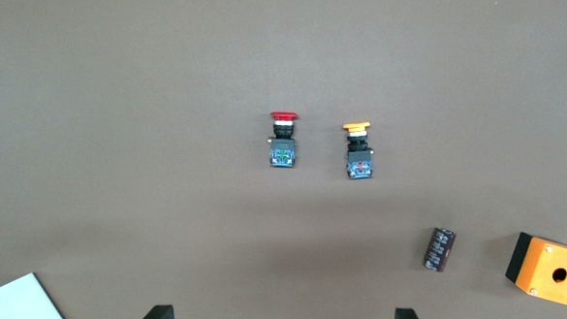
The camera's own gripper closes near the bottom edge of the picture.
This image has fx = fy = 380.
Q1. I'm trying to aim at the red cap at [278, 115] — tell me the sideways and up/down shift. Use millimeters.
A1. The end effector points straight at the red cap at [278, 115] after shifting 33 mm to the left and 108 mm up.

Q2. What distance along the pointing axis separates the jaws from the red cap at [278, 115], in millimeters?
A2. The along-axis distance from the fingertips to the red cap at [278, 115] works out to 380 mm.

